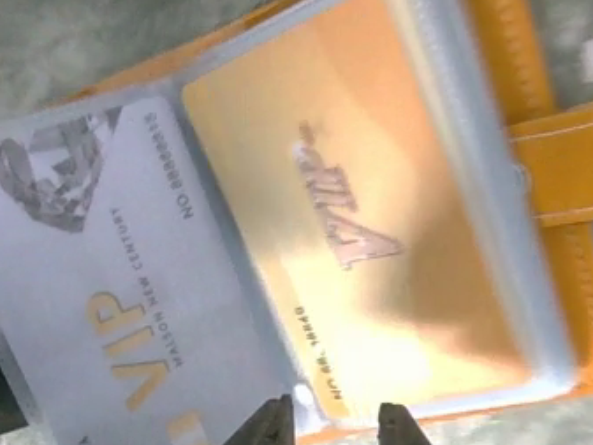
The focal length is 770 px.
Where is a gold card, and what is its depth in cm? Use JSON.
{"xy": [319, 125], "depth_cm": 15.9}
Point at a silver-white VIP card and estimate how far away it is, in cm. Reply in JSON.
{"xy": [138, 357], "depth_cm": 16.4}
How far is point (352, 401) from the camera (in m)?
0.184
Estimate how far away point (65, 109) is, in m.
0.159
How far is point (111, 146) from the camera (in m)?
0.163
